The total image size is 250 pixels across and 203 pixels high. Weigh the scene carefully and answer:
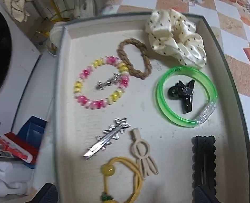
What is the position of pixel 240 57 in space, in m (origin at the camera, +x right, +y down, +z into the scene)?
(0.196, -0.089, 0.226)

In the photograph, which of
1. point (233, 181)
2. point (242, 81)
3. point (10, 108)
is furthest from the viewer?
point (10, 108)

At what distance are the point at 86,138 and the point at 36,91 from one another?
864 mm

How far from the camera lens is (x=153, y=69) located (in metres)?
0.210

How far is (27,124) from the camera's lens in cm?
80.1

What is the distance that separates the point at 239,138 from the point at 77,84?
209 millimetres

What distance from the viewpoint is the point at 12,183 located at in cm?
57.5

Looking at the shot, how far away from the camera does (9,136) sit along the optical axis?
26.74 inches

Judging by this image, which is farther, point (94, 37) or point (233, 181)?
point (94, 37)

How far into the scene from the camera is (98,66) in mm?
216

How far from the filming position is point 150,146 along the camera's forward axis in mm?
175

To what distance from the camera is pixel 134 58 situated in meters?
0.217

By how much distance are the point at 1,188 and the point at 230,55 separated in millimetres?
924

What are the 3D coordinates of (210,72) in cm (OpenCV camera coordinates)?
(12.1, -4.7, 20.9)

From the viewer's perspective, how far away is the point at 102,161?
0.171 meters

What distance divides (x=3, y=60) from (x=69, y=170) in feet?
2.556

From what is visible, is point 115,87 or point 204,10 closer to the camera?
point 115,87

